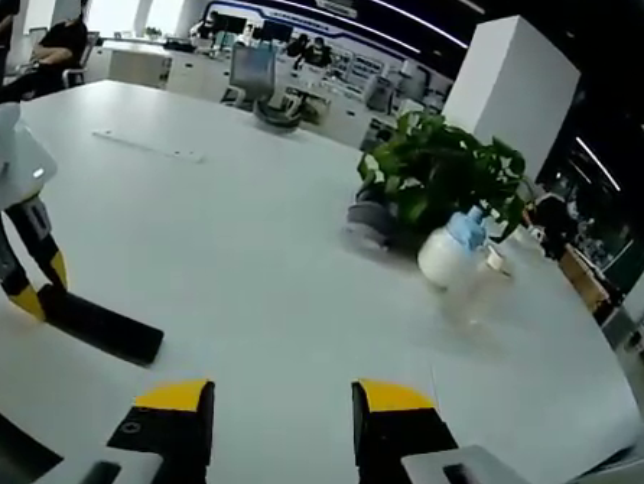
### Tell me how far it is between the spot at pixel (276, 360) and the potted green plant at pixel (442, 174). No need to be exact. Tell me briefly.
Approximately 42 cm.

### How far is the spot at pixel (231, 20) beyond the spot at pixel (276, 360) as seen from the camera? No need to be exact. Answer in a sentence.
It's 396 cm farther away.

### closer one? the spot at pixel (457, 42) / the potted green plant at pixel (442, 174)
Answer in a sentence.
That's the potted green plant at pixel (442, 174).

